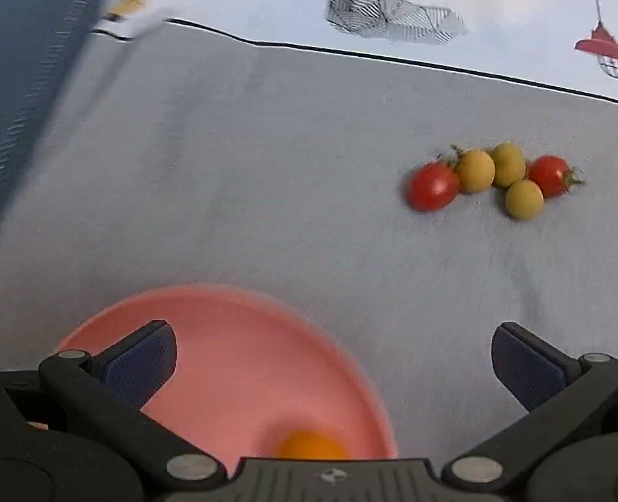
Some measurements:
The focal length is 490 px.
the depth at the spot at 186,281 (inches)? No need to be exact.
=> 11
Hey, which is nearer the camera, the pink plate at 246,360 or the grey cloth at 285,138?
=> pink plate
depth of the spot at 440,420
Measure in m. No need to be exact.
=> 0.25
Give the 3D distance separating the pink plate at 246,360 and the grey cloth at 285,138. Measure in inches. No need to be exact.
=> 6
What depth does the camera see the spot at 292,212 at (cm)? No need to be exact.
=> 31
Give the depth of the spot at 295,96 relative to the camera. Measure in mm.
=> 347
